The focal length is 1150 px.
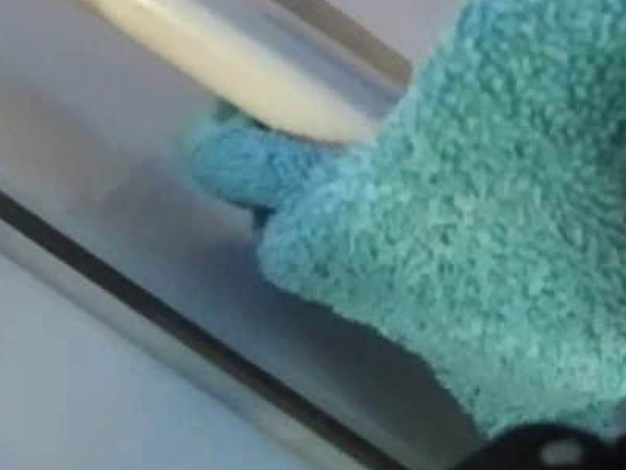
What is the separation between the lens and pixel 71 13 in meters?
0.30

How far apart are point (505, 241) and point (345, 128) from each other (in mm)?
52

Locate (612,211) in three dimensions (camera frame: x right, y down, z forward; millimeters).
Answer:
(42, -3, 158)

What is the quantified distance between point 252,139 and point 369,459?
0.203ft

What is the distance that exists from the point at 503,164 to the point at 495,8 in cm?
2.2

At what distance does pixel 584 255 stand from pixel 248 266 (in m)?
0.10

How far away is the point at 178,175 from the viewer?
0.873ft

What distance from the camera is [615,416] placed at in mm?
162

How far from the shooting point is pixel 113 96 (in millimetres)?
279

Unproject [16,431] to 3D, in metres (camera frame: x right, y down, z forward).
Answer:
(-0.040, 0.027, 0.172)

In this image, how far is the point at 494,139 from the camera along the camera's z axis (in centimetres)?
16.3

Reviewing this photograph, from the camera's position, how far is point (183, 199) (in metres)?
0.26

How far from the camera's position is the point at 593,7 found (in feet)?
0.51

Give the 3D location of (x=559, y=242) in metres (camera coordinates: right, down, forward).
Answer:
(0.035, 0.001, 0.162)

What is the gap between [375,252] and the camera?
0.591ft

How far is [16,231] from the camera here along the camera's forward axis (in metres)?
0.21

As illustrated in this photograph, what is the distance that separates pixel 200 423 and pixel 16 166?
73mm
